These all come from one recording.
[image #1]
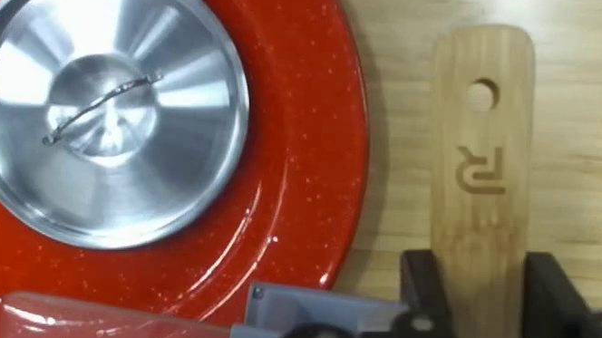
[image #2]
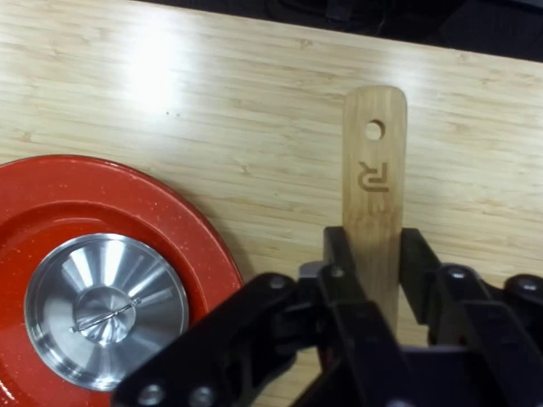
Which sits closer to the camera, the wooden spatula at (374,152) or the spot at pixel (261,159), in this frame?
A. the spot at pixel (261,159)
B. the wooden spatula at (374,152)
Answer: B
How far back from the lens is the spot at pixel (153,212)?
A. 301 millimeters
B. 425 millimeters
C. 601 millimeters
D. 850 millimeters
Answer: A
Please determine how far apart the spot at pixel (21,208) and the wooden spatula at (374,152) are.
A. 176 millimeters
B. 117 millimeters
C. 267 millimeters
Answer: C
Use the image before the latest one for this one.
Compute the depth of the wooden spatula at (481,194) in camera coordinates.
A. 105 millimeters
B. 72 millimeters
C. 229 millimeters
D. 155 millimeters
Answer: D
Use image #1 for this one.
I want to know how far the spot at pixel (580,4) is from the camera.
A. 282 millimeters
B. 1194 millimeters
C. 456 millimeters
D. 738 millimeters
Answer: A
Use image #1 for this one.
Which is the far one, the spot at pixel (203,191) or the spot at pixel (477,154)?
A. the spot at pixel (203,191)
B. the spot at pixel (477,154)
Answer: A
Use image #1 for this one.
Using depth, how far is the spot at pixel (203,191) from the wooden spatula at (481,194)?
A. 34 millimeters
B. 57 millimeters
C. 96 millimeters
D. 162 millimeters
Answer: D
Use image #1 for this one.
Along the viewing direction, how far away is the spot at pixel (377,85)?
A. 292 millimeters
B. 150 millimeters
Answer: A
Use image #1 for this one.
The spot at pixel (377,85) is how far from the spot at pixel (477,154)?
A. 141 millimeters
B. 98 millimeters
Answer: A
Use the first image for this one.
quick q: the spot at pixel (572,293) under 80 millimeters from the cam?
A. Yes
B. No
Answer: B
